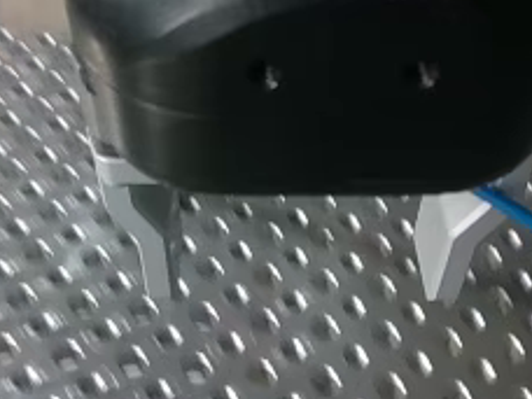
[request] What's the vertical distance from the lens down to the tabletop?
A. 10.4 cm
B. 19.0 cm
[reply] B. 19.0 cm
